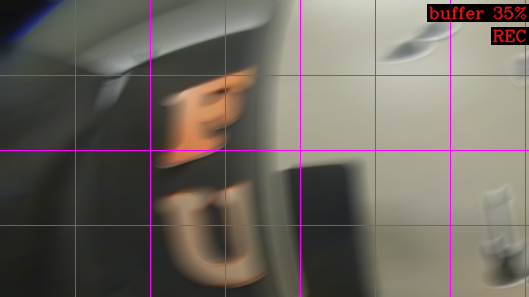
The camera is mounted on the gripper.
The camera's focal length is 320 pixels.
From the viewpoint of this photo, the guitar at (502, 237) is 110 mm away.
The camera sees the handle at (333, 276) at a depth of 107 mm.
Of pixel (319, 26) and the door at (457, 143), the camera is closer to the door at (457, 143).
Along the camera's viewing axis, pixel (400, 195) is 141 mm out.
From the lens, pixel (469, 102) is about 138 mm away.
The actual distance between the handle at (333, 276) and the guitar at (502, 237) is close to 91 mm.
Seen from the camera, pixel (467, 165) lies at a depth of 129 mm.
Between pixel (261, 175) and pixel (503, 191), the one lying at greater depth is pixel (261, 175).
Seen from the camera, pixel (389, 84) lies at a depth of 163 mm.
